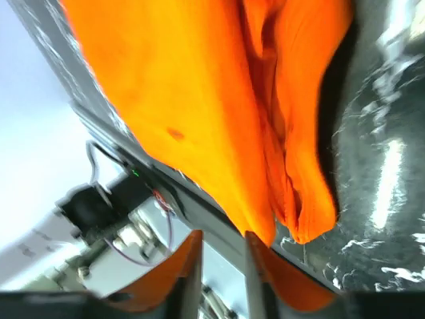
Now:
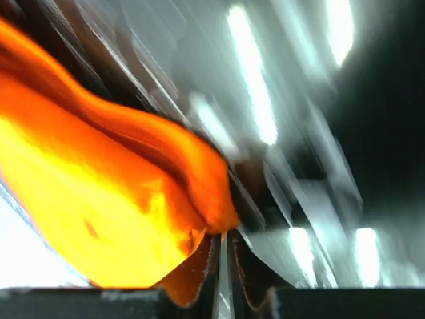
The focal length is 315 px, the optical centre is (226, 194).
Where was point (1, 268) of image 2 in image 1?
[29, 114]
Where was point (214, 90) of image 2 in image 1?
out of view
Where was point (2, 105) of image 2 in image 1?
out of view
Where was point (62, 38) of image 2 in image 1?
out of view
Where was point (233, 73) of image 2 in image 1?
out of view
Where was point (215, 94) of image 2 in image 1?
out of view
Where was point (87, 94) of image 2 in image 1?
out of view
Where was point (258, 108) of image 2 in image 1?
out of view
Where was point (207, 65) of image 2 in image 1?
out of view
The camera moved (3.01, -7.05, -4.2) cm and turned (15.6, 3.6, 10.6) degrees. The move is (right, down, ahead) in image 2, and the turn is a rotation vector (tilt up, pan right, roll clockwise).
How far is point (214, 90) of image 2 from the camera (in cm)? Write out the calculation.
Match in image 1: out of view, so can't triangulate
Estimated depth ≈ 10.1 cm
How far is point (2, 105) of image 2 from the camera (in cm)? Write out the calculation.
Match in image 1: out of view, so can't triangulate
Estimated depth ≈ 15.1 cm
